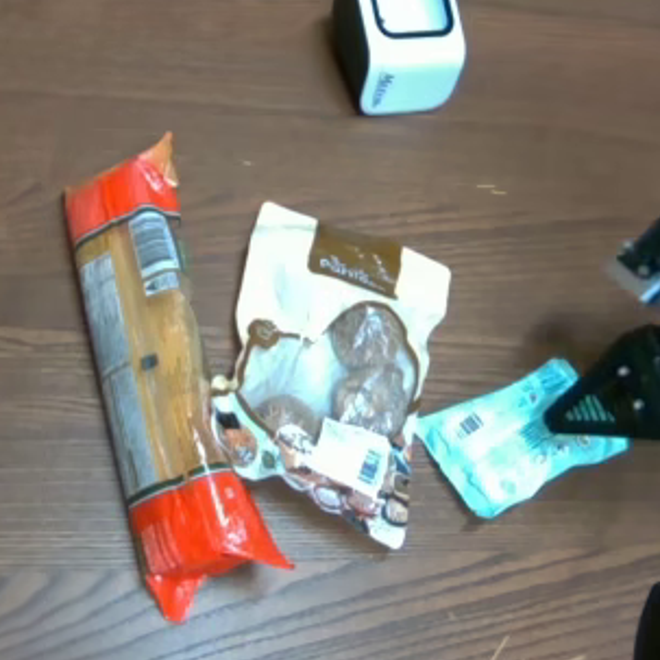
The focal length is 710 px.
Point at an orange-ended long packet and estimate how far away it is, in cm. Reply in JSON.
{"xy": [194, 517], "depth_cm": 39.0}
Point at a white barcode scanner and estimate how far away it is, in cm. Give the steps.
Pixel: (397, 29)
Edges: (336, 45), (465, 45)
Span in the image = 465 - 336 = 129 px
Real span ≈ 10.7 cm
Depth = focal length · real span / span in the image = 710 · 10.7 / 129 = 58.9 cm
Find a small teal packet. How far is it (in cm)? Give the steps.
Pixel: (495, 447)
Edges: (499, 390), (545, 482)
Span in the image = √((545 - 499)² + (482 - 390)²) = 103 px
Real span ≈ 6.8 cm
Depth = focal length · real span / span in the image = 710 · 6.8 / 103 = 46.9 cm
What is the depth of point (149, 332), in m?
0.43
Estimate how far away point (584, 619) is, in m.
0.46
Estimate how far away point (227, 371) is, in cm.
48.6
